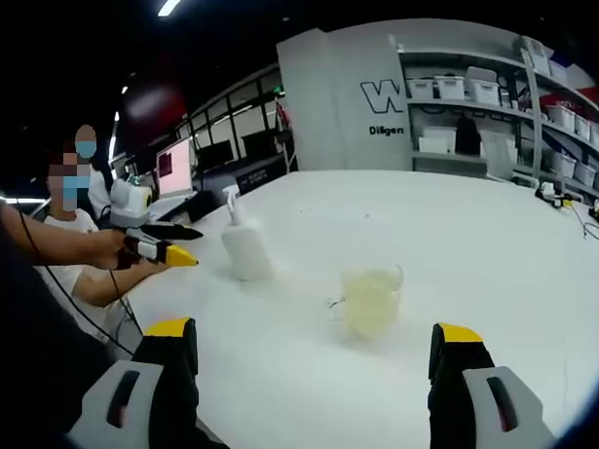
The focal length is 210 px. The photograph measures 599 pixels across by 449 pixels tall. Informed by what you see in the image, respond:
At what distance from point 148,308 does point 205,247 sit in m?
0.273

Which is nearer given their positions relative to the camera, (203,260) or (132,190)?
(132,190)

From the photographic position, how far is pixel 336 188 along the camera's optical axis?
34.93 inches

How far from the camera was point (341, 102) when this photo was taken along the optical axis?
7.921 feet

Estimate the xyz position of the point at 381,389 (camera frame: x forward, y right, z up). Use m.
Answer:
(0.171, 0.095, -0.194)

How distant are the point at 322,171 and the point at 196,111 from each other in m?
4.485

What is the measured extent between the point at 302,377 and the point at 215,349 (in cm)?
14.9

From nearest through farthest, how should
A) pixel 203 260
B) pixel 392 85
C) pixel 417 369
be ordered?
pixel 417 369, pixel 203 260, pixel 392 85

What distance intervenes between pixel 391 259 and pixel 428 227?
0.178 meters

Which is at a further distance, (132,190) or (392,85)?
(392,85)

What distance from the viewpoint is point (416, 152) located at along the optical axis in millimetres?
1814

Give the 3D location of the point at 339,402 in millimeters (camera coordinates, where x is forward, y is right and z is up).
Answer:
(169, 44, -206)

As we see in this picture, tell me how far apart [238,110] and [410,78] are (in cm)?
318.4

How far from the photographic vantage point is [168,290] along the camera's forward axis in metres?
0.425

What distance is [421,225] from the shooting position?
1.564 feet

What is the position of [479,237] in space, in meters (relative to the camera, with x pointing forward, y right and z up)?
(0.366, 0.445, -0.028)

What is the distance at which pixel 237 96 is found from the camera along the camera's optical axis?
3.445 meters

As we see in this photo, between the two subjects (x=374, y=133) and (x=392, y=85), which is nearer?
(x=392, y=85)

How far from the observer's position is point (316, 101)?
252.2 centimetres

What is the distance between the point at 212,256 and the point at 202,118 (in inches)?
191.65

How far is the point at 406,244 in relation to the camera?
420 mm

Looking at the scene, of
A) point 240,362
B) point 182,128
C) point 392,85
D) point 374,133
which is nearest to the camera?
point 240,362

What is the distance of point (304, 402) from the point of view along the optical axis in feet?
0.580
